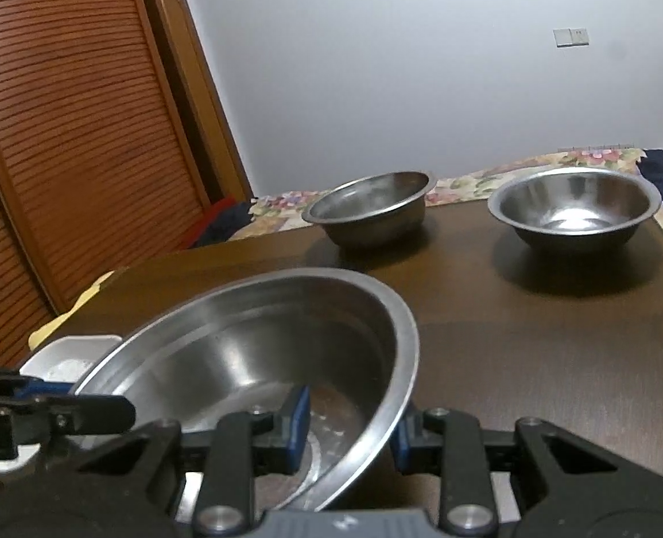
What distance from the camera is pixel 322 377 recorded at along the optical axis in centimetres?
17.8

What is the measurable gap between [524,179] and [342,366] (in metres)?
0.23

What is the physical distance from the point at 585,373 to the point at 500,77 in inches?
78.42

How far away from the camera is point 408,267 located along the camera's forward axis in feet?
1.06

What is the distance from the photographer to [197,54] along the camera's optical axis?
2.11 meters

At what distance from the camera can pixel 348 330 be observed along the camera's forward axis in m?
0.17

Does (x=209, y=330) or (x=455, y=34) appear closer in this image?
(x=209, y=330)

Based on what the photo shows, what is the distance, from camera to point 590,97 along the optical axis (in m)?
1.64

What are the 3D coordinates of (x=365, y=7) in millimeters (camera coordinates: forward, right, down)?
(1803, 156, -1305)

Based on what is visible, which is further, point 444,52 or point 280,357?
point 444,52

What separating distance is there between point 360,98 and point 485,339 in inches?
81.24

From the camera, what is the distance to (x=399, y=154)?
2.15 metres

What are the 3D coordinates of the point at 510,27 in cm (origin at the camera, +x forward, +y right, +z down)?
(162.4, 82.3, -115.2)

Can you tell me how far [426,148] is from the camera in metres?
2.08

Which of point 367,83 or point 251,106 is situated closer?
point 367,83

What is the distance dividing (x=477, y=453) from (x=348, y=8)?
87.31 inches

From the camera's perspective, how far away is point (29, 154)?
84.7 centimetres
